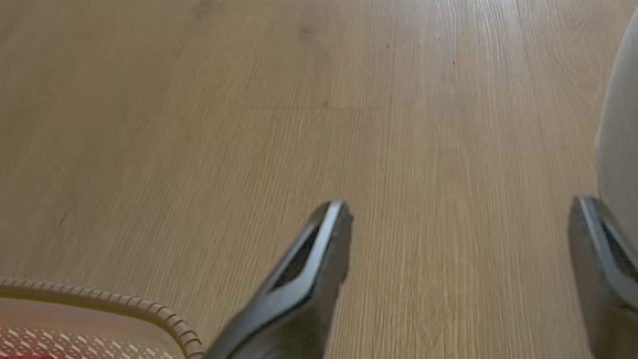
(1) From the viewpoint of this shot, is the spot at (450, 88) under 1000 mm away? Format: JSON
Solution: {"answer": true}
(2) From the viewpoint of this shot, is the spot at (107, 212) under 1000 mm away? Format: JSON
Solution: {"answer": true}
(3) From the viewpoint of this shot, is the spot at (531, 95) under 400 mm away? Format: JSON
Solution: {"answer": false}
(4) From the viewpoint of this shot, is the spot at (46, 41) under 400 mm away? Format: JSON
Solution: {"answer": false}
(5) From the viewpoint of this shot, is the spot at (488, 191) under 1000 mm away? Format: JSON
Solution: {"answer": true}
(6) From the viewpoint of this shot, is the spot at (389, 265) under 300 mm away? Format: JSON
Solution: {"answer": false}
